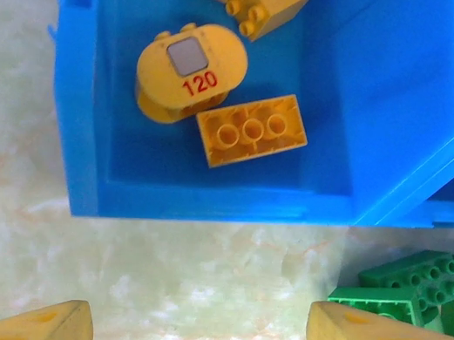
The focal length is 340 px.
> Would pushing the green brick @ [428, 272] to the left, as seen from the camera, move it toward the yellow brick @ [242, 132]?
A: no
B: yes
B
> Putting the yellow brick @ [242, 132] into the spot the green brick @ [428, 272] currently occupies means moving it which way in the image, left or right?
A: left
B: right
B
